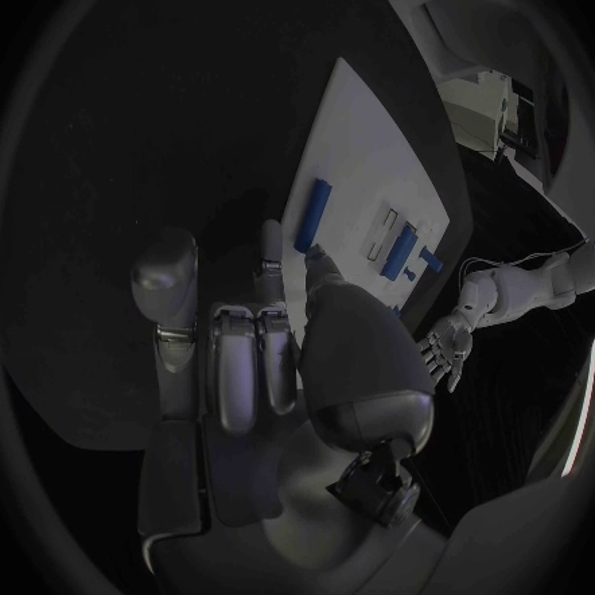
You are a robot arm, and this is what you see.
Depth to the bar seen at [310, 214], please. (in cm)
I'd estimate 13.6 centimeters.
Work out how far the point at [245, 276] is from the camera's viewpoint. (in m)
The depth is 0.152 meters.
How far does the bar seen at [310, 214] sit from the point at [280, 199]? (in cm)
About 2.5 centimeters, straight-line.
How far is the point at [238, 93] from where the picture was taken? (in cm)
That's 7.6 centimeters.
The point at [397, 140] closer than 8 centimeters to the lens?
no
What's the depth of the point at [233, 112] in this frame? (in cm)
Estimated at 8.1 centimeters.
